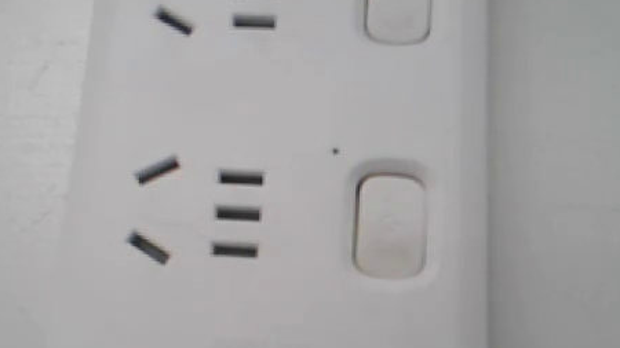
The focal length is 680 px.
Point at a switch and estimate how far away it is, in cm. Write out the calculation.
Location: (391, 204)
Edges: (390, 175), (390, 278)
Size in pixels = 278 − 175 = 103 px
Real size ≈ 1.7 cm
Depth = focal length × real size / size in pixels = 680 × 1.7 / 103 = 11.2 cm
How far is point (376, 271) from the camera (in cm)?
10.7
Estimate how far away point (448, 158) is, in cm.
11.1
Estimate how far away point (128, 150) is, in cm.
11.2
